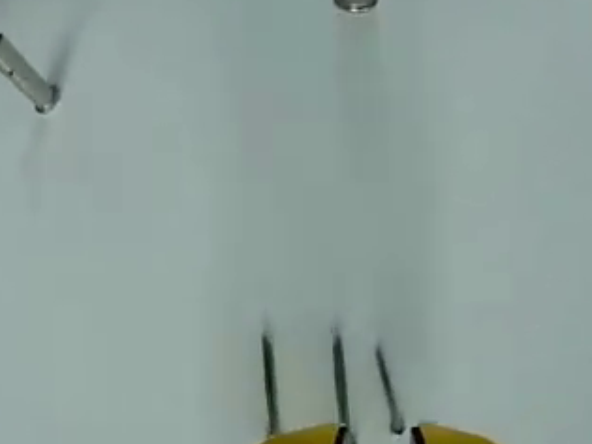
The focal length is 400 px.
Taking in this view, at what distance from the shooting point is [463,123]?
18.3 cm

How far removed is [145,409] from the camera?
6.16 inches

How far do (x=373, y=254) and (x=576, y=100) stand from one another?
15.8cm

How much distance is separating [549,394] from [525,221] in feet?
0.282

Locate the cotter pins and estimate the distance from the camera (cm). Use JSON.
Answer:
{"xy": [337, 380], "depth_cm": 15.6}

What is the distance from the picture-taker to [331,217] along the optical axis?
0.570 feet

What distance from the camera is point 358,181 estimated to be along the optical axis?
0.177 metres

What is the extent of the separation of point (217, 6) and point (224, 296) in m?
0.164

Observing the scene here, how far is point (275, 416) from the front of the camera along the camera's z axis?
154 mm

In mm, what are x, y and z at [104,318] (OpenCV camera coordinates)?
(-91, 42, 167)

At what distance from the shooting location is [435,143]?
18.1 centimetres

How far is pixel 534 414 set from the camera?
0.146 m

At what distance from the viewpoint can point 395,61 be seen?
0.635 feet

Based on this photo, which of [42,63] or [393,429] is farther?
[42,63]

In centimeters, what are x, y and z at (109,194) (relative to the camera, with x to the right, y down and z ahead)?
(-9.2, -1.5, 18.2)

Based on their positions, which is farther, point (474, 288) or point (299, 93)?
point (299, 93)

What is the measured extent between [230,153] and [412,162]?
0.085 metres
